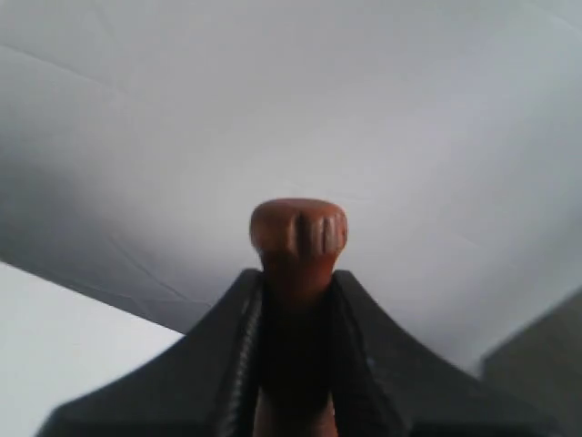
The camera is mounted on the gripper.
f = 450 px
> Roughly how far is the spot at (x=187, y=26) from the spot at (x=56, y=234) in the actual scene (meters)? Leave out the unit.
0.290
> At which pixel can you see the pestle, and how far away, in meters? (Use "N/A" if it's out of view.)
(x=298, y=227), 0.103 m
